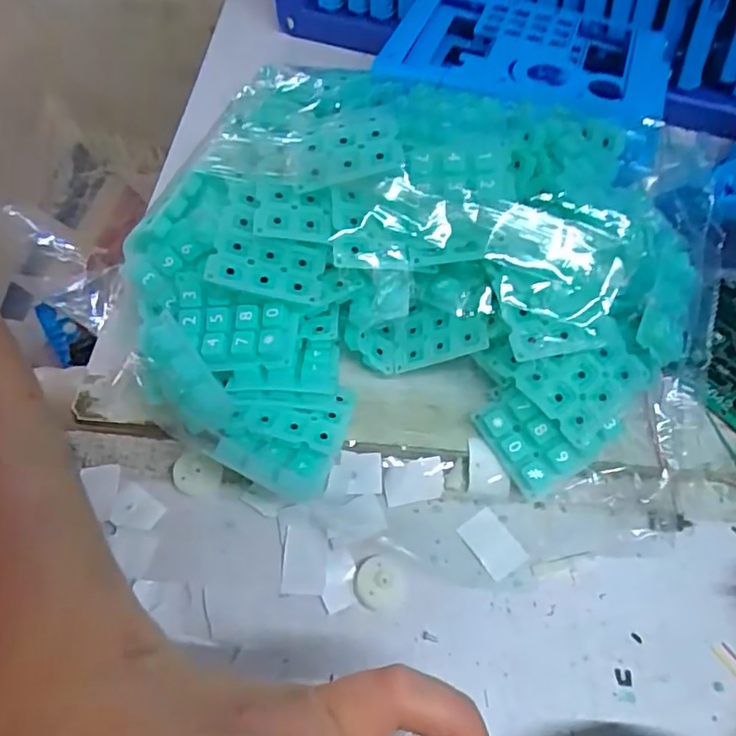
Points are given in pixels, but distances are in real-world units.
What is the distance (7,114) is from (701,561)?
1.37 meters

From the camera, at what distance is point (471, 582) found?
27.8 centimetres

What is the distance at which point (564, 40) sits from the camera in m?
0.39

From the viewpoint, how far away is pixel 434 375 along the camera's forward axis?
322 millimetres

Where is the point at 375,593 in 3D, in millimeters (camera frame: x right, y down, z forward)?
(3, 100, 268)

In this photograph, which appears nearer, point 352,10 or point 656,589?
point 656,589

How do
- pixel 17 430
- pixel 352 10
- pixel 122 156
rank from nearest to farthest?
1. pixel 17 430
2. pixel 352 10
3. pixel 122 156

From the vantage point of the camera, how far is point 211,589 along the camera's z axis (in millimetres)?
277

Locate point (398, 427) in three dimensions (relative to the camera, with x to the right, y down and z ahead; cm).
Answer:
(1.6, 3.0, 30.9)

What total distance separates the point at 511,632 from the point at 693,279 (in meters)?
0.18

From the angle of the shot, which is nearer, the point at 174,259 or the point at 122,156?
the point at 174,259

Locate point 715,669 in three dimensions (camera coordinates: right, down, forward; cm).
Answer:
(14.8, 12.9, 25.8)

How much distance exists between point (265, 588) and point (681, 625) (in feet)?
0.61

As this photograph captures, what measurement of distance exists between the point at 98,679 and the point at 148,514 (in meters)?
0.12

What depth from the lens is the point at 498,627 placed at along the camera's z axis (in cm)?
26.7

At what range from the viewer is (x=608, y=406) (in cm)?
28.0

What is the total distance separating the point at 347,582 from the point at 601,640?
11.4 centimetres

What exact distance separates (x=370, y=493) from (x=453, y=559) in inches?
1.96

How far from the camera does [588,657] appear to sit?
0.858 feet

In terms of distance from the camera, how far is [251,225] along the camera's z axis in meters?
0.28

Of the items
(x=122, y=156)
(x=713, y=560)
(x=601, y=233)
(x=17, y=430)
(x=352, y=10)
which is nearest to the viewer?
(x=17, y=430)

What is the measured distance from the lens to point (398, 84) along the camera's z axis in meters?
0.33
